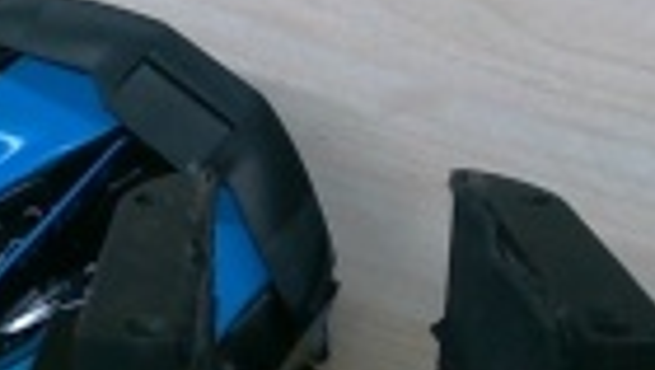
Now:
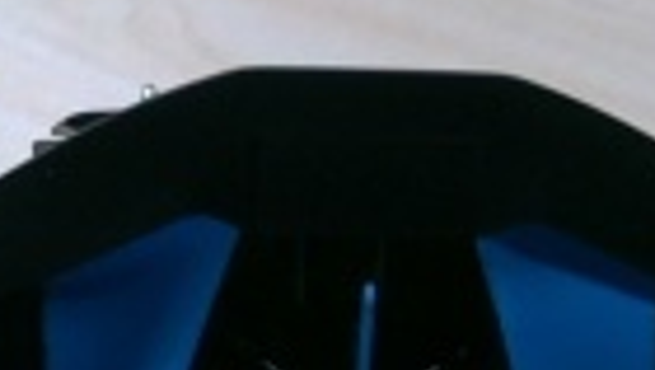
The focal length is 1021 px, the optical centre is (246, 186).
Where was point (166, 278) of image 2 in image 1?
moved
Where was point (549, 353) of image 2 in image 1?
moved
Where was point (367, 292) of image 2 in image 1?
moved
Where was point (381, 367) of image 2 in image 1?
moved
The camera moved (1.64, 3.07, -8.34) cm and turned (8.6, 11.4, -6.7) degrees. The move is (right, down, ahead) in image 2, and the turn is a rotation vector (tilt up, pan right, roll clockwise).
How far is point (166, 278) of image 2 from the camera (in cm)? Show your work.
Same point in image 1: it moved, so can't triangulate
Depth by eye ≈ 7.8 cm
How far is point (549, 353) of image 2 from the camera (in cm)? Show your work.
Same point in image 1: it moved, so can't triangulate
Depth by eye ≈ 7.8 cm
